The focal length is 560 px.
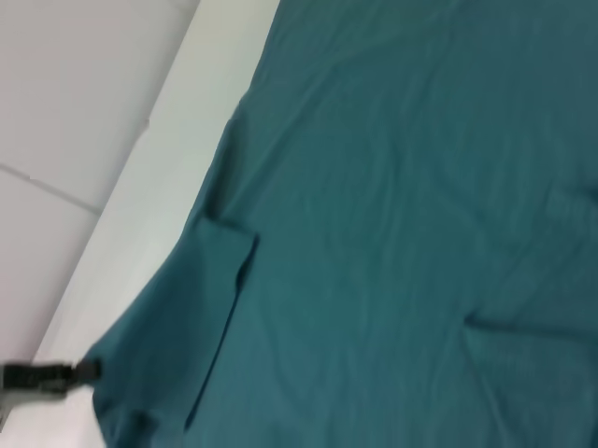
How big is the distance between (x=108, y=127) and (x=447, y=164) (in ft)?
2.077

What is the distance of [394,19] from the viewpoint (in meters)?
0.526

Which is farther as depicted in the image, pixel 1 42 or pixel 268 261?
pixel 1 42

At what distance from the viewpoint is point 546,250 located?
0.324 meters

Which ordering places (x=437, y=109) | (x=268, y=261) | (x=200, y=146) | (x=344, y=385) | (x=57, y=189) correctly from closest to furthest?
(x=344, y=385), (x=437, y=109), (x=268, y=261), (x=200, y=146), (x=57, y=189)

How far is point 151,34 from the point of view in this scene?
0.915 meters

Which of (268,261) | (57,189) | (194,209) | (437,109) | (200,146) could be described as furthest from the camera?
(57,189)

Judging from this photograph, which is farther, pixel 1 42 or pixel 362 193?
pixel 1 42

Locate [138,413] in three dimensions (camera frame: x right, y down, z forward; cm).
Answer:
(-15.4, 17.3, 53.0)

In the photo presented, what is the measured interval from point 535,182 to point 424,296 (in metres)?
0.098

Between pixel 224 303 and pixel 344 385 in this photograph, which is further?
pixel 224 303

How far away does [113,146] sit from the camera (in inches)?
34.99

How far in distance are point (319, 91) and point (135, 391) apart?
0.339 meters

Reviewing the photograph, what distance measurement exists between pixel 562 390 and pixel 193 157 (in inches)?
21.07

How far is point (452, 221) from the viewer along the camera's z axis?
380 millimetres

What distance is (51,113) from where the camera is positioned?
0.826 metres

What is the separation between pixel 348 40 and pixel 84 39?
1.546 ft

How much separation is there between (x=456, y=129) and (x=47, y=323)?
2.275ft

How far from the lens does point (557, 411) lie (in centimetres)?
28.2

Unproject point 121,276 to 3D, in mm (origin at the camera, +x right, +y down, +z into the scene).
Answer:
(-233, 64, 724)

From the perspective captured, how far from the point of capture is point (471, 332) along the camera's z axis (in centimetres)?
33.5

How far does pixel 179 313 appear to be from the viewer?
1.821 feet

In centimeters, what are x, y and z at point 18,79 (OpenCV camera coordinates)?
(-39.6, -20.4, 79.2)
